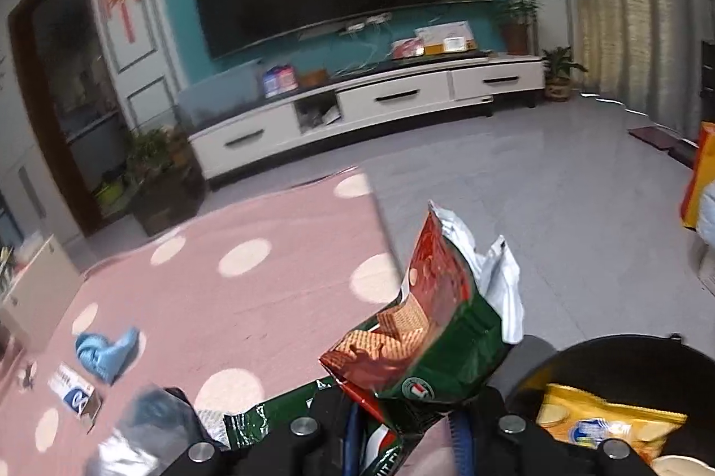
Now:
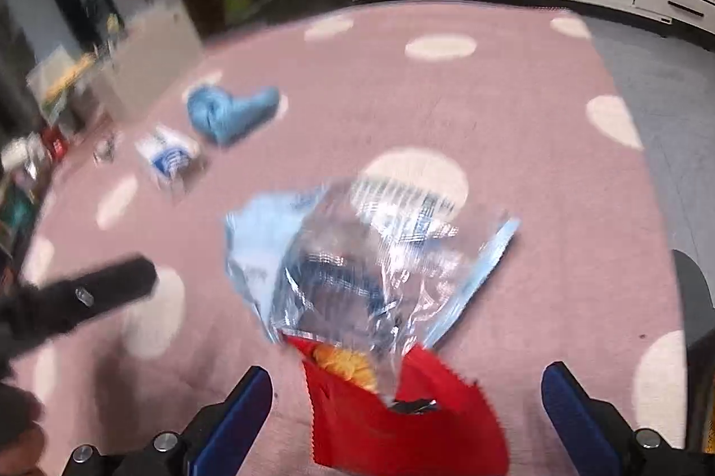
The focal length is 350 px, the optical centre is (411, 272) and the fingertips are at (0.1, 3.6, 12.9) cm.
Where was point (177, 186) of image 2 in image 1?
[86, 418]
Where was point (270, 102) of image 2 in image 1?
[133, 341]
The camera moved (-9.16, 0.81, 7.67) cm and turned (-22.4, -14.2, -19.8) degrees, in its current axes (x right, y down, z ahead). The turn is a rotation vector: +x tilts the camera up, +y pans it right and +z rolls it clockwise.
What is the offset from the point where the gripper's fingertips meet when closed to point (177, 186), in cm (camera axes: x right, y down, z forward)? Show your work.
Same point in image 1: (86, 418)
Lens distortion: too large to triangulate
Estimated depth ≈ 23.7 cm
Right of the camera ≈ -19.4 cm
Down from the camera ≈ -7.2 cm
Offset = (right, down, depth) - fingertips = (-19.4, -7.2, 23.7) - (0.1, 3.6, 12.9) = (-19.5, -10.8, 10.8) cm
Is that point where the fingertips would close? no
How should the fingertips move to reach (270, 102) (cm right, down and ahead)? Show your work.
Same point in image 1: (133, 341)
Lens distortion: too large to triangulate
Estimated depth ≈ 27.1 cm
Right of the camera ≈ -12.7 cm
Down from the camera ≈ -15.4 cm
Offset = (right, down, depth) - fingertips = (-12.7, -15.4, 27.1) - (0.1, 3.6, 12.9) = (-12.8, -19.0, 14.2) cm
Is that point where the fingertips would close? no
